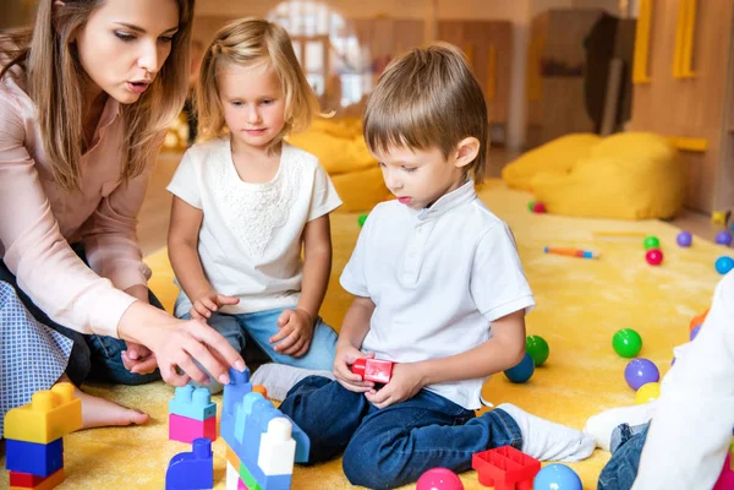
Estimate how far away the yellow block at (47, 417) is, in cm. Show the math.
Edge pixels: (4, 435), (80, 400)
Physical span ≈ 10.1 cm
Apparent span = √((80 - 4)² + (435 - 400)²) = 84 px
Focal length ≈ 780 px
Depth = focal length × physical span / apparent span = 780 × 10.1 / 84 = 93.8 cm
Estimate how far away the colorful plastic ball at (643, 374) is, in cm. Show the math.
Edge pixels: (625, 379), (657, 367)
Physical span ≈ 6.0 cm
Apparent span = √((657 - 625)² + (379 - 367)²) = 34 px
Depth = focal length × physical span / apparent span = 780 × 6.0 / 34 = 137.6 cm
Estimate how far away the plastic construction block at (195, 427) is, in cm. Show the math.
Edge pixels: (168, 428), (216, 431)
Physical span ≈ 6.9 cm
Apparent span = √((216 - 168)² + (431 - 428)²) = 48 px
Depth = focal length × physical span / apparent span = 780 × 6.9 / 48 = 112.1 cm
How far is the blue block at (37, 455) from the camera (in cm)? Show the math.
Edge pixels: (5, 458), (63, 457)
Physical span ≈ 7.0 cm
Apparent span = √((63 - 5)² + (458 - 457)²) = 58 px
Depth = focal length × physical span / apparent span = 780 × 7.0 / 58 = 94.1 cm
